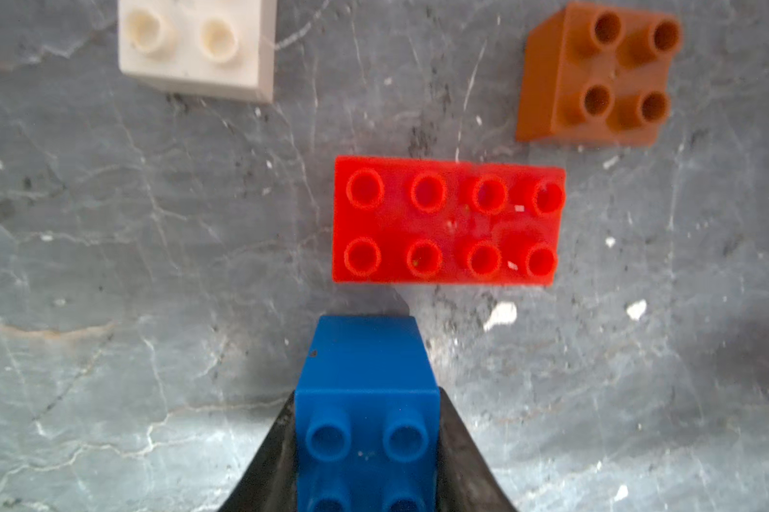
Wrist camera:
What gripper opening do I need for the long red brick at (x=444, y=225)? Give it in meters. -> 0.031 meters
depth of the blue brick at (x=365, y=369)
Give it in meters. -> 0.079 meters
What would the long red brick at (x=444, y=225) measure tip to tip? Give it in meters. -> 0.063 meters
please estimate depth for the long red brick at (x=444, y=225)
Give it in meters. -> 0.087 meters
